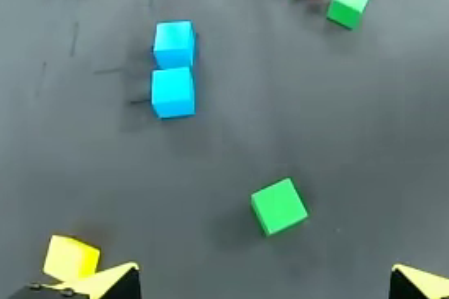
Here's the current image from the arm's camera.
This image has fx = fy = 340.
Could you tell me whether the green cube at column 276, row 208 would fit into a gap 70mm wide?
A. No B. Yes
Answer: B
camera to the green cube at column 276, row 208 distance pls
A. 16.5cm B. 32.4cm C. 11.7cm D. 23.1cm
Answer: D
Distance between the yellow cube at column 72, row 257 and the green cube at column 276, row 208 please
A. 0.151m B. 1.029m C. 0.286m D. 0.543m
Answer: A
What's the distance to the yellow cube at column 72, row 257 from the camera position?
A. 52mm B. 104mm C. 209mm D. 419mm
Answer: C
